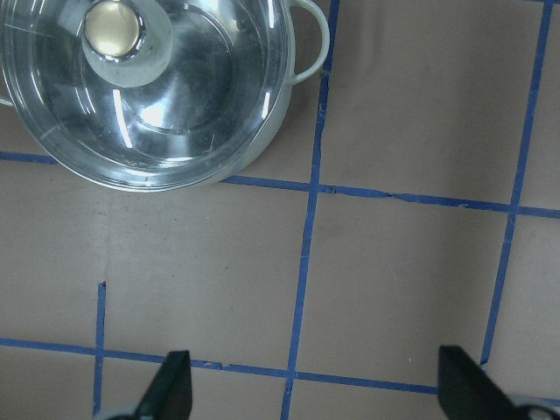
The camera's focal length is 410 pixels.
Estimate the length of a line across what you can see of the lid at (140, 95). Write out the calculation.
Real size ≈ 22.6 cm
Opposite edges: (11, 95), (278, 95)
Size in the image = 278 - 11 = 267 px
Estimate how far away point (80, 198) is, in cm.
49.4
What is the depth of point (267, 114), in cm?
34.5
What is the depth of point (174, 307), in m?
0.509
